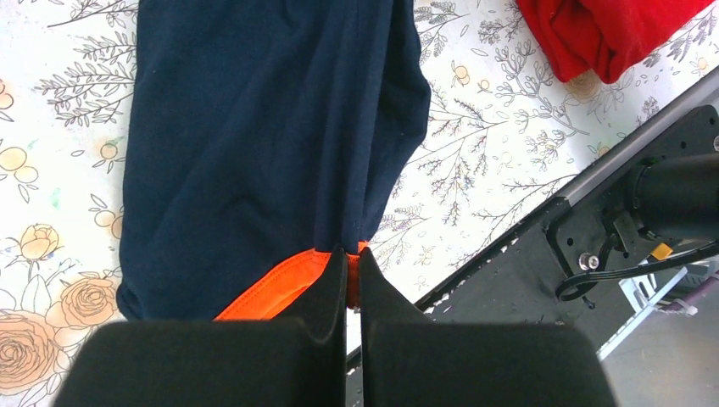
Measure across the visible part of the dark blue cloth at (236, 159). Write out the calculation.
Physical span: about 15.8 cm
Edge pixels: (127, 159), (406, 159)
Apparent span = 406 - 127 = 279 px
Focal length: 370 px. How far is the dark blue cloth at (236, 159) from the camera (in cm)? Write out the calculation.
Depth = focal length * physical span / apparent span = 370 * 15.8 / 279 = 21.0 cm
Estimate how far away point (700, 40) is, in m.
0.32
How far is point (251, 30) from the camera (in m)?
0.21
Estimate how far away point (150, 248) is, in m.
0.19
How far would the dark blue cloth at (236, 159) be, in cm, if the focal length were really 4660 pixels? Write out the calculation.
Depth = focal length * physical span / apparent span = 4660 * 15.8 / 279 = 263.9 cm
